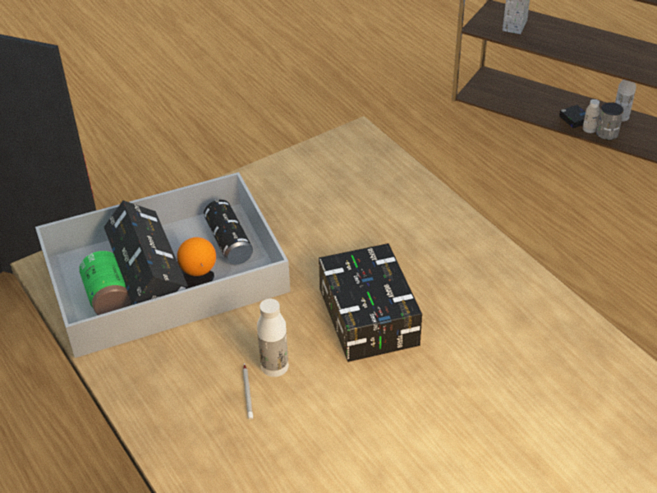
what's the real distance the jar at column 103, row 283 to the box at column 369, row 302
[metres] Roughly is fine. 0.4 metres
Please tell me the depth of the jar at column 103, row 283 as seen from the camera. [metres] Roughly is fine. 1.7 metres
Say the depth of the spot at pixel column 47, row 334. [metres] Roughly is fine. 2.8 metres
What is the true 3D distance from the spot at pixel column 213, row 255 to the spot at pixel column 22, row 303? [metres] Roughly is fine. 1.4 metres
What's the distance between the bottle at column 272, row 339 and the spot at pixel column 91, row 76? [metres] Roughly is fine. 2.5 metres
